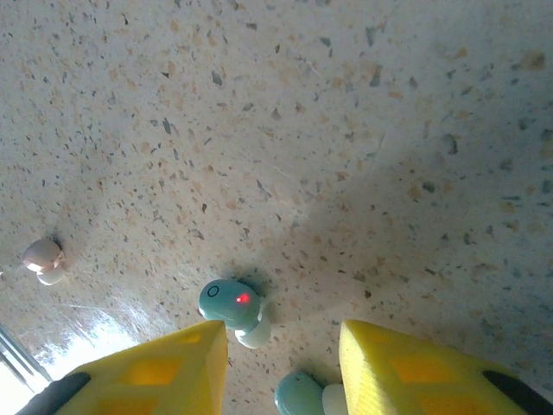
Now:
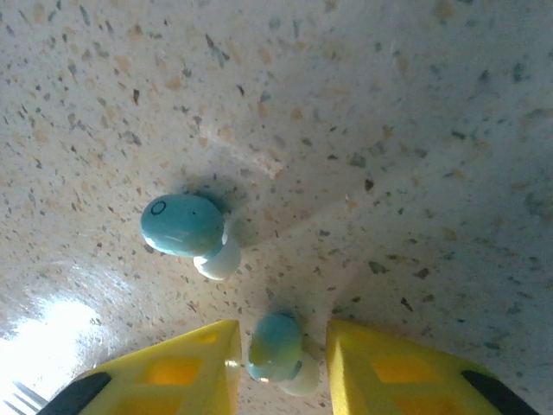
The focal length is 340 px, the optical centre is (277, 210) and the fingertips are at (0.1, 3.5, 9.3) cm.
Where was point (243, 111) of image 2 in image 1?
[279, 230]
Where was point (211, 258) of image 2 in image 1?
[248, 333]
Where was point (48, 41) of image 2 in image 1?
[148, 164]
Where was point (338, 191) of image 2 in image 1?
[345, 295]
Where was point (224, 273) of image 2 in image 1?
[257, 344]
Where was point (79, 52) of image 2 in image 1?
[168, 174]
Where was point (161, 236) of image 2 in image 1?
[212, 312]
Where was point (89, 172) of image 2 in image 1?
[162, 250]
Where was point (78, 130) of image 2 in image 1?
[158, 222]
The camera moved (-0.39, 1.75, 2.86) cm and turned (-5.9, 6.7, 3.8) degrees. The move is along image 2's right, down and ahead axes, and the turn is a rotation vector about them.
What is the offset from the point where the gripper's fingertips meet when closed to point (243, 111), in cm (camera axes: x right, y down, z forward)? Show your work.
Match in image 1: (279, 230)
Lens distortion: small
Without the rotation = (279, 230) rotated by (5.9, -6.7, -3.8) degrees = (239, 196)
Disparity in y = 196 - 111 = 85 px
Pixels from centre = 196 - 210 = -14 px
Depth = (focal length × move down - pixels from centre × move ahead) / disparity = (340 × 1.75 - (-14) × 2.86) / 85 = (595 - (-40.04)) / 85 = 635.04 / 85 = 7.5 cm
Right of the camera = (x - centre x) × depth / focal length = (243 - 277) × 7.5 / 340 = -0.8 cm
Down from the camera = (y - centre y) × depth / focal length = (111 - 210) × 7.5 / 340 = -2.2 cm
Offset = (right, down, depth) - fingertips = (-0.8, -2.2, 7.5) - (0.1, 3.5, 9.3) = (-0.9, -5.7, -1.8) cm
Would the fingertips close on that exact spot? no
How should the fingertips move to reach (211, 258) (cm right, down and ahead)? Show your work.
Match in image 1: (248, 333)
Lens distortion: small
Without the rotation = (248, 333) rotated by (5.9, -6.7, -3.8) degrees = (216, 299)
Disparity in y = 299 - 258 = 41 px
Pixels from centre = 299 - 210 = 89 px
Depth = (focal length × move down - pixels from centre × move ahead) / disparity = (340 × 1.75 - 89 × 2.86) / 41 = (595 - 254.54) / 41 = 340.46 / 41 = 8.3 cm
Right of the camera = (x - centre x) × depth / focal length = (211 - 277) × 8.3 / 340 = -1.6 cm
Down from the camera = (y - centre y) × depth / focal length = (258 - 210) × 8.3 / 340 = 1.2 cm
Offset = (right, down, depth) - fingertips = (-1.6, 1.2, 8.3) - (0.1, 3.5, 9.3) = (-1.7, -2.3, -1.0) cm
Would the fingertips close on that exact spot? no
